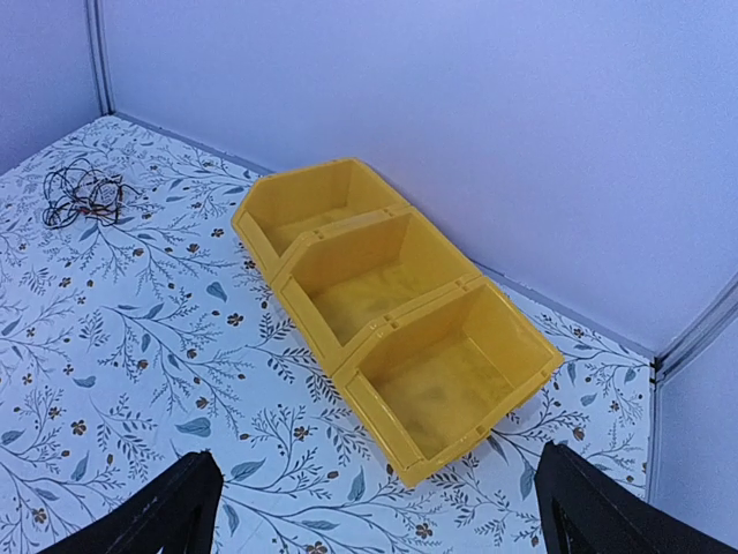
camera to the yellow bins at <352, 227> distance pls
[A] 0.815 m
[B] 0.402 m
B

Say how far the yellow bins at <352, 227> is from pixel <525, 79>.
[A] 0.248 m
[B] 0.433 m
A

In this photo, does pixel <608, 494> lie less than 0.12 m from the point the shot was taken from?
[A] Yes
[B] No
A

